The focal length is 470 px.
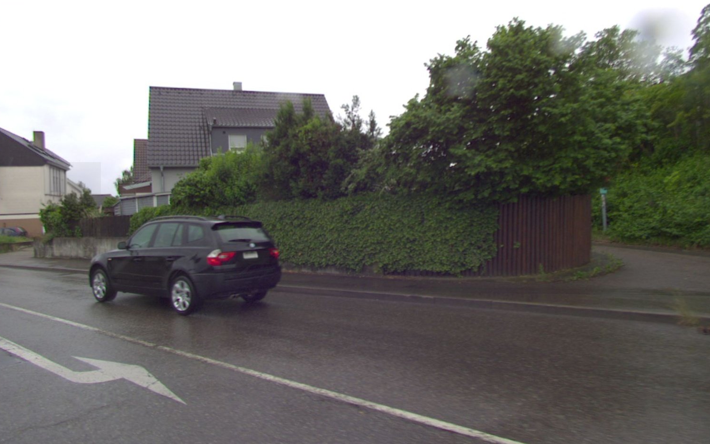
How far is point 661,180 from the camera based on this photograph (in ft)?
53.4

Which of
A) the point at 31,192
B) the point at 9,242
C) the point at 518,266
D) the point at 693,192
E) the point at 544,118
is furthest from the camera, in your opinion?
the point at 31,192

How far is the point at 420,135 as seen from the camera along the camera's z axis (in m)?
10.1

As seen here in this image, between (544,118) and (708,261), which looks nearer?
(544,118)

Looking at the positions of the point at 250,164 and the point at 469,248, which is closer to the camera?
the point at 469,248

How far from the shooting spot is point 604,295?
8.03 m

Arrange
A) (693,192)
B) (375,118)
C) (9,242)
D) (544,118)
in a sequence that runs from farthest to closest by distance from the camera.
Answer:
(9,242)
(693,192)
(375,118)
(544,118)

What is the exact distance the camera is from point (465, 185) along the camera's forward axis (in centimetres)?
1052

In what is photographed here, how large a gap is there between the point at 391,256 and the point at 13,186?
148ft

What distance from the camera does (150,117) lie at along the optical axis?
944 inches

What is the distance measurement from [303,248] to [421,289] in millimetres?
3753

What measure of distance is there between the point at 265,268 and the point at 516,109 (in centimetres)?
645

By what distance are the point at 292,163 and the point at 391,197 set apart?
3.07 m

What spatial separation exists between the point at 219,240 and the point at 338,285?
15.9ft

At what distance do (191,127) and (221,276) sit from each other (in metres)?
18.8

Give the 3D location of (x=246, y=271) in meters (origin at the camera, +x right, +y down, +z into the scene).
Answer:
(-1.63, 0.72, 7.04)

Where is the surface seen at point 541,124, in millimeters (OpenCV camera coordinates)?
(3598, -1828, 9285)

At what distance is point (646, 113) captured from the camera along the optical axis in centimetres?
1002

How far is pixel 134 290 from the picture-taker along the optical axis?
29.0 feet

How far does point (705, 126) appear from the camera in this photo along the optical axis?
1688cm

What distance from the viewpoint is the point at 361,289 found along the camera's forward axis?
11308 mm

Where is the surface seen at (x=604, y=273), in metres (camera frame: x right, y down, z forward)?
(5.30, 1.06, 10.27)

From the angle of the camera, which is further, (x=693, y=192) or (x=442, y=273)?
(x=693, y=192)
